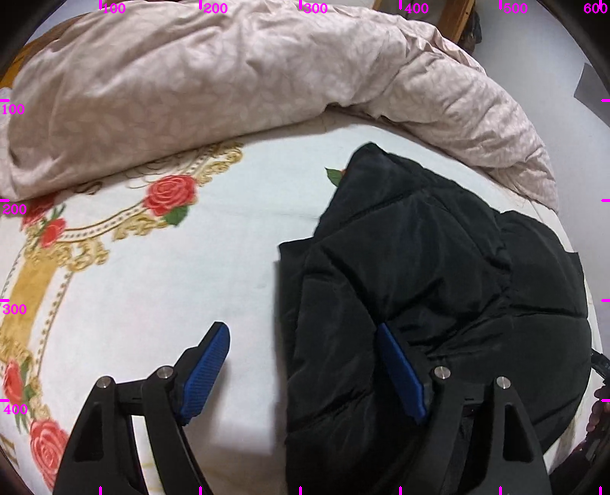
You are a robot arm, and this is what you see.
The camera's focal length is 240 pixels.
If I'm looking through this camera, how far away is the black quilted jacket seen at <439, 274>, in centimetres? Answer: around 10.5 centimeters
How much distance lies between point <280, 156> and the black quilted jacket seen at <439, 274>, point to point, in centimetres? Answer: around 24.5 centimeters
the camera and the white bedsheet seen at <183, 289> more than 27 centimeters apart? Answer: nope
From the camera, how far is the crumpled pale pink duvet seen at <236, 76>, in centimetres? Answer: around 19.6 centimeters
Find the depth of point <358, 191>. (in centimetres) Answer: around 13.2 centimeters
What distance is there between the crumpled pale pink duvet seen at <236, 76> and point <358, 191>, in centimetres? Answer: around 20.7 centimeters
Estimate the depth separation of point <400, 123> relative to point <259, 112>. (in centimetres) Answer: around 16.1 centimeters
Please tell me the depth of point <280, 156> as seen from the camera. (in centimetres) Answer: around 28.0 centimeters
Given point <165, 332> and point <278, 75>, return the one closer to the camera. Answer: point <165, 332>
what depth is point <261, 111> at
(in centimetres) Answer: around 25.7 centimeters
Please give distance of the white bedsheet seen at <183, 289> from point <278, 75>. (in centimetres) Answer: around 26.6 centimeters
